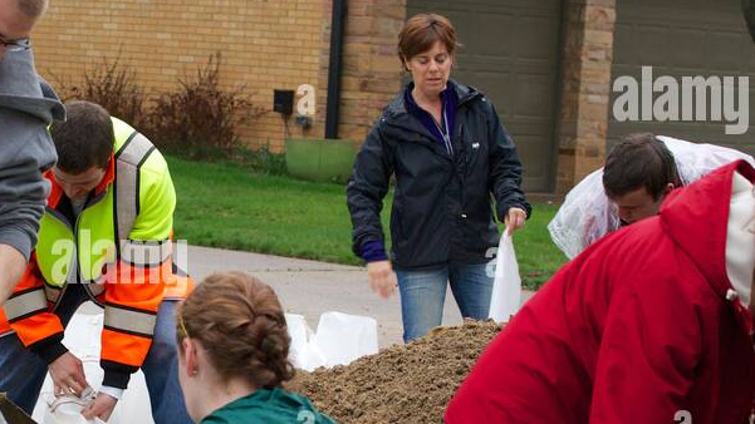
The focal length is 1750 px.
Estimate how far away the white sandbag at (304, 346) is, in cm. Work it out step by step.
Edges: (290, 313), (311, 372)
Physical span ≈ 25.6 cm
Span in pixels = √((311 - 290)² + (372 - 313)²) = 63 px
Distance = focal length · physical span / span in pixels = 1750 · 25.6 / 63 = 711.1 cm
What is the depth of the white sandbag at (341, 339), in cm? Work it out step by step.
Edges: (312, 339), (378, 339)
Physical span ≈ 27.5 cm
Span in pixels = 378 - 312 = 66 px
Distance = focal length · physical span / span in pixels = 1750 · 27.5 / 66 = 729.2 cm
